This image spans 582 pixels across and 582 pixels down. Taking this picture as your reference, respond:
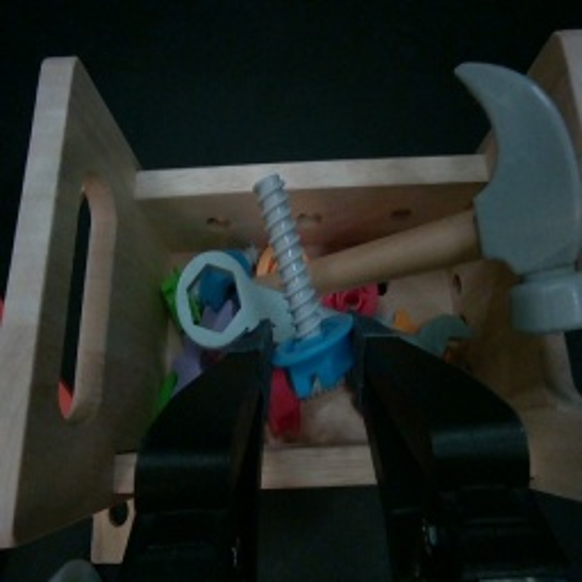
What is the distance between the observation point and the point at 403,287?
235 mm

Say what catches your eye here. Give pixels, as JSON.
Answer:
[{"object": "light-blue wrench", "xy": [217, 296]}, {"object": "wooden toolbox", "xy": [69, 251]}, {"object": "blue screw", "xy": [312, 348]}]
